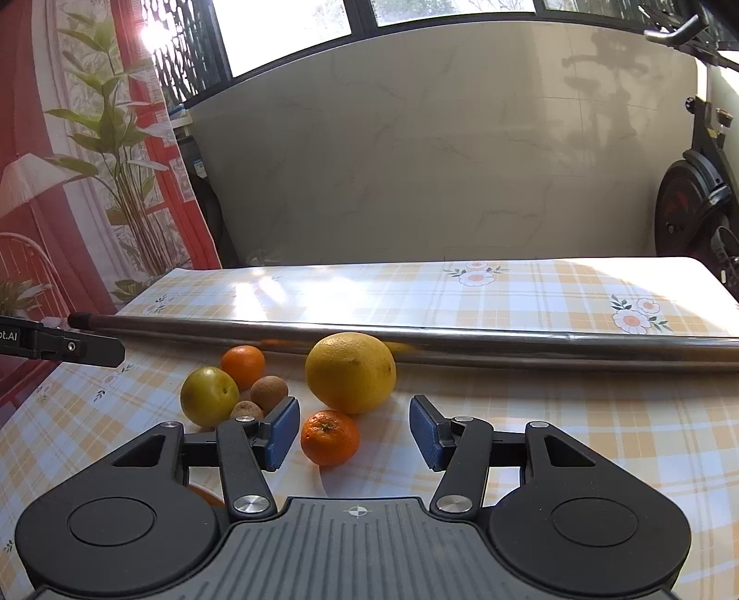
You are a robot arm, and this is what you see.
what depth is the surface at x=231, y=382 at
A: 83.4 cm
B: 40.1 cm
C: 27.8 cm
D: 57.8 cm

C

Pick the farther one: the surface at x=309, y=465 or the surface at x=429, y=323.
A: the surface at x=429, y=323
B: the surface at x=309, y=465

A

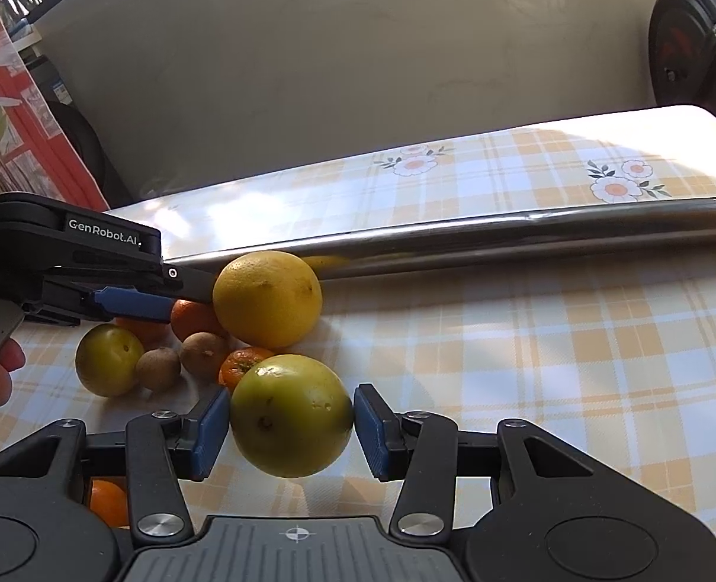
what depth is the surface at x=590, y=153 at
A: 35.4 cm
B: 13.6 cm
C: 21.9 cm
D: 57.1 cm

A

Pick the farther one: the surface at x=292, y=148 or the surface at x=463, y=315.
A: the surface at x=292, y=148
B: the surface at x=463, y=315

A

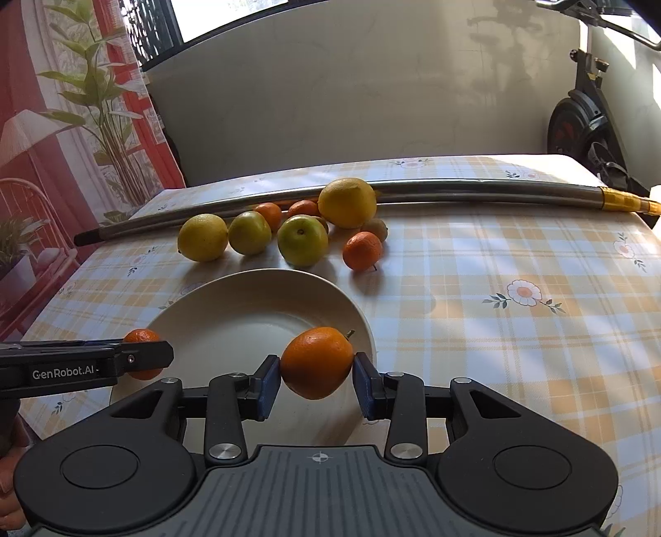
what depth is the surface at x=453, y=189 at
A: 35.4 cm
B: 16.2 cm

A

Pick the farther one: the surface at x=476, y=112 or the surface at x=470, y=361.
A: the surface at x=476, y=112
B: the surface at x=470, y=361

A

